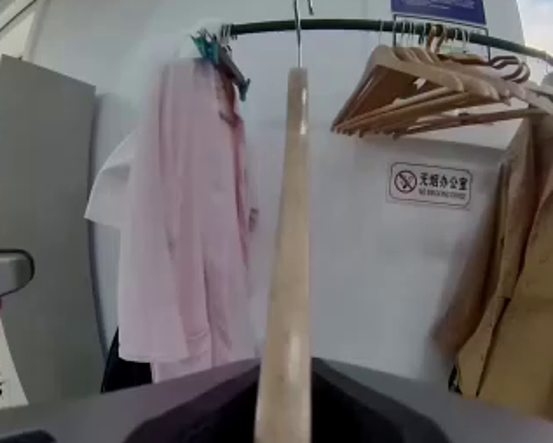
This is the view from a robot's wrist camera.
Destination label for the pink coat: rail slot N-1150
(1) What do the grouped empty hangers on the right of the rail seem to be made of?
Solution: Wood
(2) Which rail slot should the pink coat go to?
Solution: The pink coat should go to rail slot N-1150.
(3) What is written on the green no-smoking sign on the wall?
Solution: The no-smoking sign isn't green; it is white with dark markings, and it has Chinese characters reading 无烟办公室.
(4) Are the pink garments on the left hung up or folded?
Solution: Hung up
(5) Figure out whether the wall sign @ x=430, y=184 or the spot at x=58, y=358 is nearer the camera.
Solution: wall sign @ x=430, y=184
